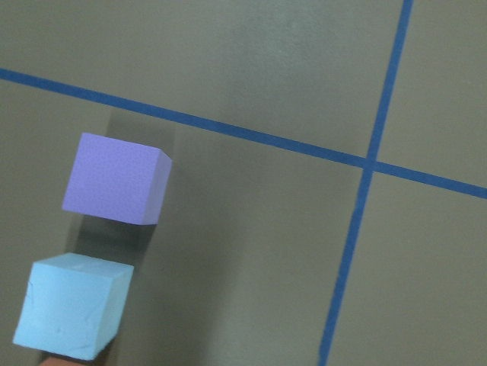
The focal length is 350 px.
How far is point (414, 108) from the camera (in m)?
0.341
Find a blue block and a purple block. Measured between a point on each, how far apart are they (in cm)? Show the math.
Blue block: pixel (73, 304), depth: about 26.0 cm
Purple block: pixel (117, 178), depth: about 26.5 cm
Gap in the image plane: about 9.8 cm
Depth gap = 26.5 - 26.0 = 0.5 cm
Straight-line distance = sqrt(gap in the image plane^2 + depth gap^2) = sqrt(9.8^2 + 0.5^2) = 9.8 cm
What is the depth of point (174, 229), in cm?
32.3
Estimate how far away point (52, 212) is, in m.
0.320
